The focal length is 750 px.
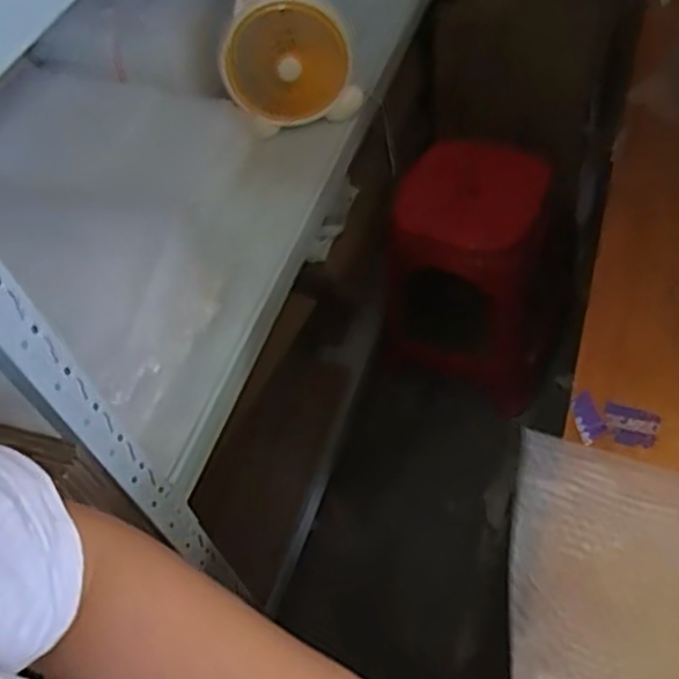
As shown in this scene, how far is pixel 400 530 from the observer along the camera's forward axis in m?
1.51

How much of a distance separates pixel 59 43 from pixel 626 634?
1295 mm

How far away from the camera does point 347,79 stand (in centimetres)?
130.8

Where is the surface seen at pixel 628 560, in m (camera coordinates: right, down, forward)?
(0.245, 0.186, 0.599)

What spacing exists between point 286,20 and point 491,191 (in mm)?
475

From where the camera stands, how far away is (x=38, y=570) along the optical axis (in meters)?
0.28

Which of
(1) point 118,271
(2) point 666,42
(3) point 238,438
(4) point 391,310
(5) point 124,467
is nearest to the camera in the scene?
(5) point 124,467

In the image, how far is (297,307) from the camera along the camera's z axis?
141.5 cm

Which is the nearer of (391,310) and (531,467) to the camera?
(531,467)

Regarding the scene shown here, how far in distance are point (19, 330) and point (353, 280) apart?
972 mm

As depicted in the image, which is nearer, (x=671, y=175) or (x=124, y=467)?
(x=124, y=467)

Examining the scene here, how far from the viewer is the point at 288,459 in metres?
1.52

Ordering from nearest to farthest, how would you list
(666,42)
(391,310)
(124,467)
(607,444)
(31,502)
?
(31,502), (607,444), (124,467), (666,42), (391,310)

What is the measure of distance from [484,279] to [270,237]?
508mm

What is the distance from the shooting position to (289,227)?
1.15 metres

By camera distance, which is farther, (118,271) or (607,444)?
(118,271)

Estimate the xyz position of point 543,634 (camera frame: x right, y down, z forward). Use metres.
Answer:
(0.149, 0.214, 0.520)

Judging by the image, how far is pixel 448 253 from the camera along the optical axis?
148.5cm

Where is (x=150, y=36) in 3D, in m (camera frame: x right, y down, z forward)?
(-0.323, -0.530, 1.403)

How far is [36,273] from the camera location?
94.3cm

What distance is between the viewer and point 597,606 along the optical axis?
561 millimetres

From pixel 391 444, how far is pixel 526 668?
1.06 metres

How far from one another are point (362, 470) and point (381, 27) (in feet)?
2.90
